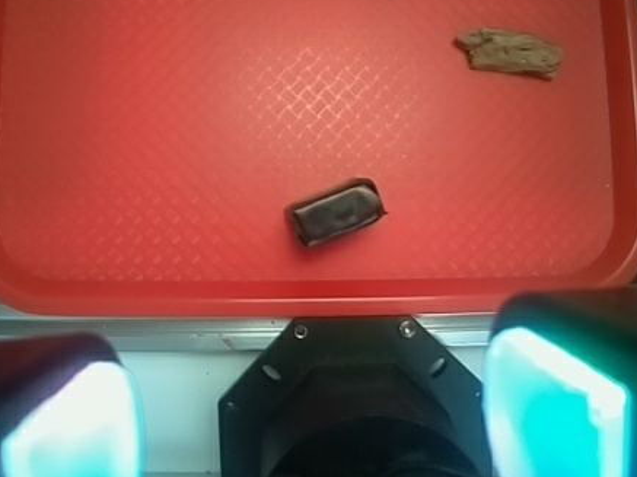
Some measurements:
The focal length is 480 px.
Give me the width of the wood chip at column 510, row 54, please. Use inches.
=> Just about 1.0 in.
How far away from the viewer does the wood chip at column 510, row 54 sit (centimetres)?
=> The wood chip at column 510, row 54 sits about 29.2 cm away.
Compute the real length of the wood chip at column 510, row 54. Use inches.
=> Roughly 2.6 in at its longest.
